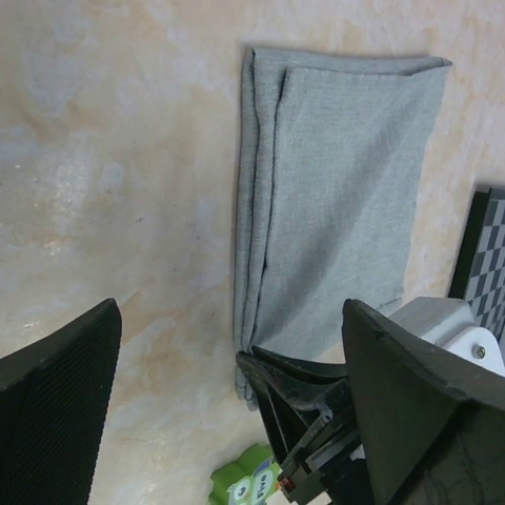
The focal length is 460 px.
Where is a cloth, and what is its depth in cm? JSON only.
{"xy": [340, 113], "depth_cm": 34.1}
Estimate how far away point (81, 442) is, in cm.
11.0
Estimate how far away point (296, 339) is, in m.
0.382
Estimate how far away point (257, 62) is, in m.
0.258
